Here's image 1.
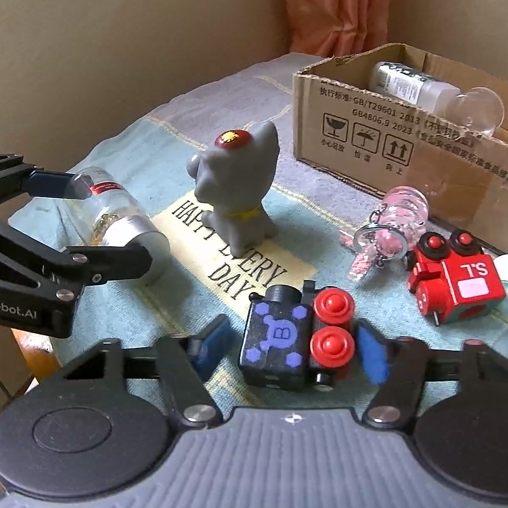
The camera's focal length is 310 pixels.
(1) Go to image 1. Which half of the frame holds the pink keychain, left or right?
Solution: right
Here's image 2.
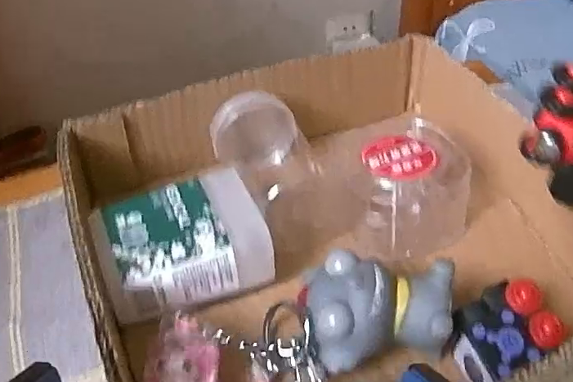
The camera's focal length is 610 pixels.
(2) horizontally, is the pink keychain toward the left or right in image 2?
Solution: left
